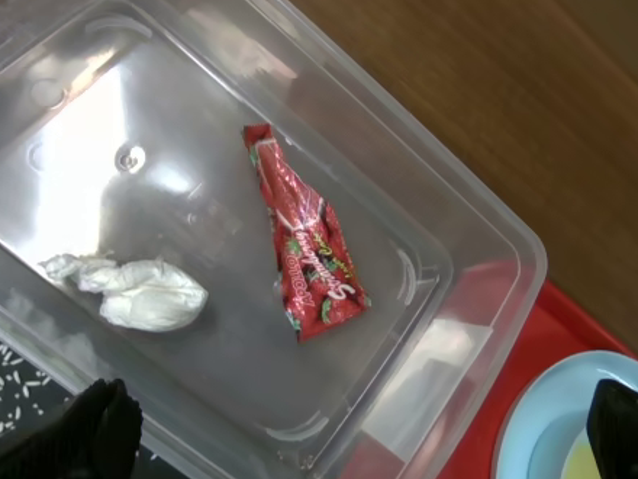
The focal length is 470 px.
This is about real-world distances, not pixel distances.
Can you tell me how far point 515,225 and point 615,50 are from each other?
30.0 cm

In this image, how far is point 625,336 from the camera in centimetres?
36.7

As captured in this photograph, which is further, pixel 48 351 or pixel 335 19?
pixel 335 19

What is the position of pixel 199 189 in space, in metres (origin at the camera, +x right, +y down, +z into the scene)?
(-0.074, -0.031, 0.304)

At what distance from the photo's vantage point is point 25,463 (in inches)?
2.77

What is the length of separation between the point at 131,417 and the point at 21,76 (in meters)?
0.273

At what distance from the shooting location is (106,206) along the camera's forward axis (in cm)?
29.1

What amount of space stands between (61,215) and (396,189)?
20.0 cm

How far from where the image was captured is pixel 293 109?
310 millimetres

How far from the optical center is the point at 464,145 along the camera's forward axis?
361 millimetres

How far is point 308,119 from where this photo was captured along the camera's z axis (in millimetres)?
310

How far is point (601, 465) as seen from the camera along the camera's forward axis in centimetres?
8.6

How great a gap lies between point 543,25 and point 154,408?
43.1 centimetres

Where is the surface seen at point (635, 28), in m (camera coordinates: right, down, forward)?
(0.303, -0.202, 0.418)

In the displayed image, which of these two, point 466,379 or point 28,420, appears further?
point 28,420

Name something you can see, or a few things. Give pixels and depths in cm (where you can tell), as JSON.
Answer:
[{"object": "clear tub", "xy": [482, 237]}, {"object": "white tissue", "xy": [132, 291], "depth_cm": 25.9}, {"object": "red snack wrapper", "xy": [309, 244], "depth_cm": 29.7}]

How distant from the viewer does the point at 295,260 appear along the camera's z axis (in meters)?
0.295

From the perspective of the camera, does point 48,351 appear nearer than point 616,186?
Yes
